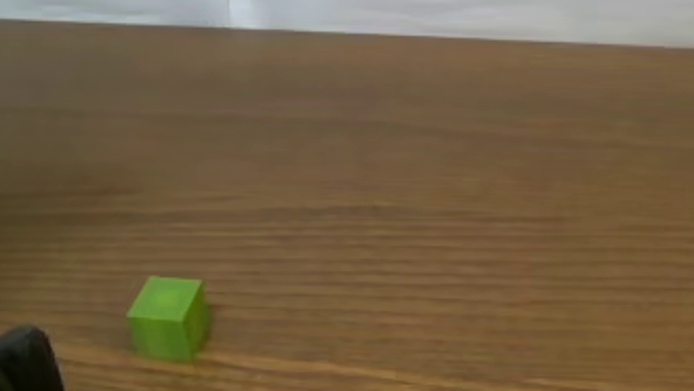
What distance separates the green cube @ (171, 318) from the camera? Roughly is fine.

Looks like 31 cm.

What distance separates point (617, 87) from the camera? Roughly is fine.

Looks like 53 cm.

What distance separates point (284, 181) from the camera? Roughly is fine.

Looks like 44 cm.

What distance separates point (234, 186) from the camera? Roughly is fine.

Looks like 44 cm.

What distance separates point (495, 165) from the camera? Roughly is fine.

Looks like 45 cm.

